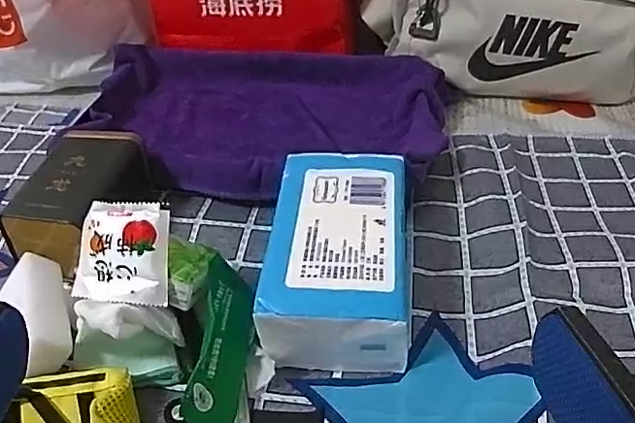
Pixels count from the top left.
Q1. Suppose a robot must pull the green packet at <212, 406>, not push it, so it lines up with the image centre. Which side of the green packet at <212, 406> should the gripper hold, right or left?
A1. right

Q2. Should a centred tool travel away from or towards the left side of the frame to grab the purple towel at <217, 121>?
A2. towards

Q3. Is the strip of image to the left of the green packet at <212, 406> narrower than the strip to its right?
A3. yes

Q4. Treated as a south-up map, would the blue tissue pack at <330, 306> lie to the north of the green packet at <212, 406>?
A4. no

